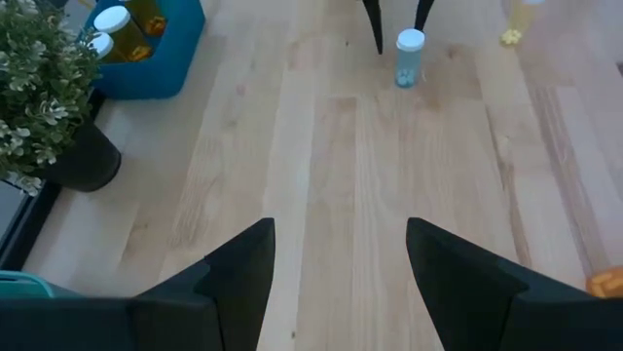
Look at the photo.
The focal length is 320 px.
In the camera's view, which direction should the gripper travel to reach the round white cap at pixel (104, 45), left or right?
Left.
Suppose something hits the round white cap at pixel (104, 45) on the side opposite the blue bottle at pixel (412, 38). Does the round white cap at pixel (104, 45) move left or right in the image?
Right.
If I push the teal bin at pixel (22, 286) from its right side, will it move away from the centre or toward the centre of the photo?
Away from the centre.
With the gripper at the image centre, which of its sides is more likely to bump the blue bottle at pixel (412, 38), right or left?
Right.
